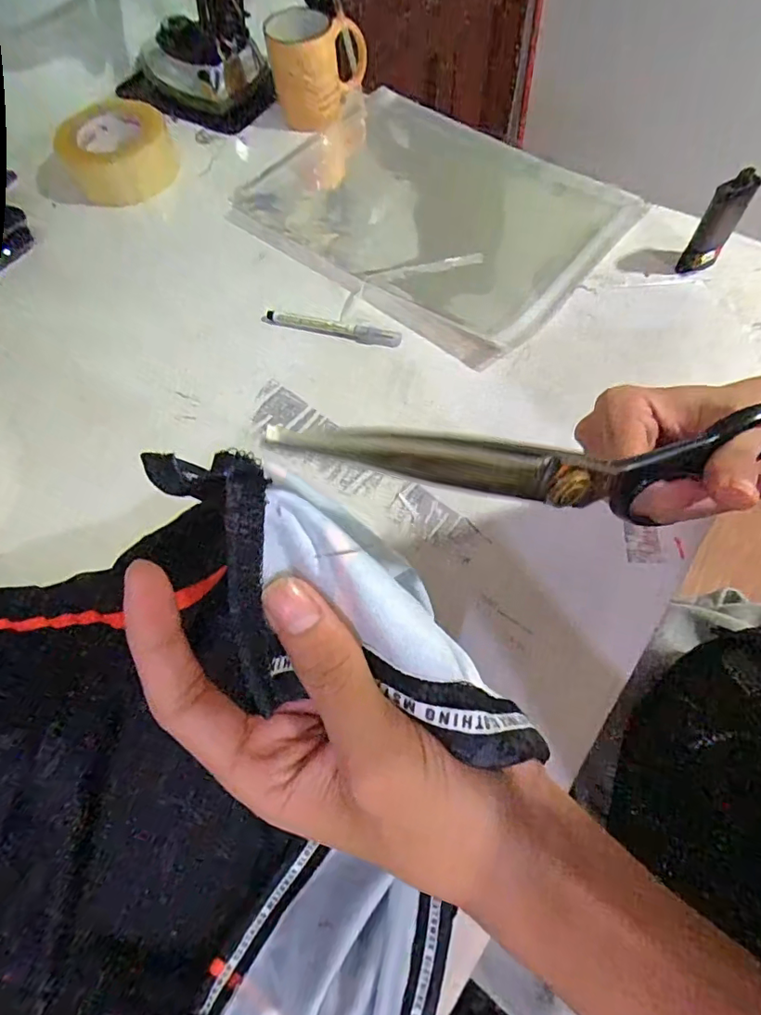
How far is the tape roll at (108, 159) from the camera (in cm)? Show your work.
Endpoints: (54, 153), (178, 153)
Physical size ≈ 14.9 cm
Size in pixels = 178 - 54 = 124 px
Focal length ≈ 530 px
Depth = focal length * physical size / size in pixels = 530 * 14.9 / 124 = 63.7 cm
